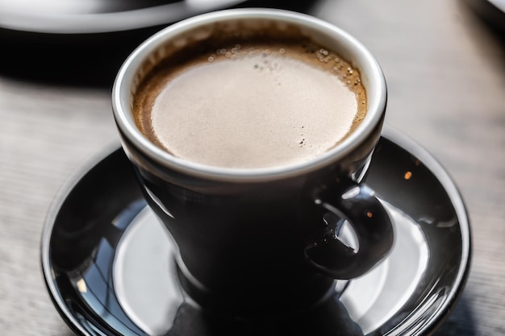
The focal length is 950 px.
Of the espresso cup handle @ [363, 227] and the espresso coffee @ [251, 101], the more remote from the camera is the espresso coffee.
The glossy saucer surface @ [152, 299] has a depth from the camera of 263 millimetres.
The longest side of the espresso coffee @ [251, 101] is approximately 68 millimetres.
